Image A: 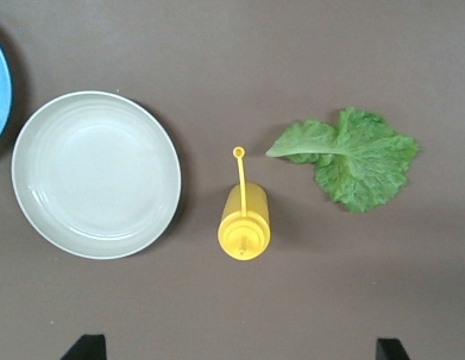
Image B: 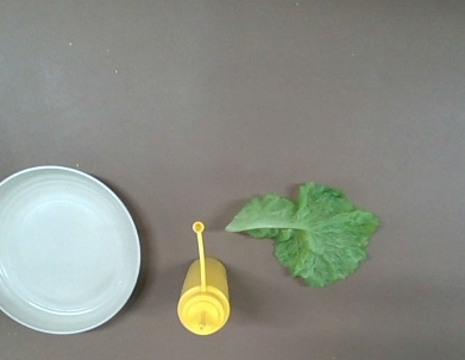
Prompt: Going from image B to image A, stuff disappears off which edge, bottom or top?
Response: top

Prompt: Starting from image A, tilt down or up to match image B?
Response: up

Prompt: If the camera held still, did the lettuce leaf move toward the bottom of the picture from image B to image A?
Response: no

